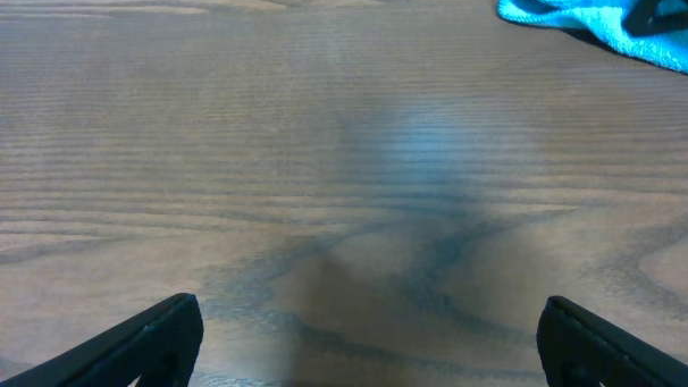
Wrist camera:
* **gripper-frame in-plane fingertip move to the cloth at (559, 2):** 6 inches right, 3 inches up
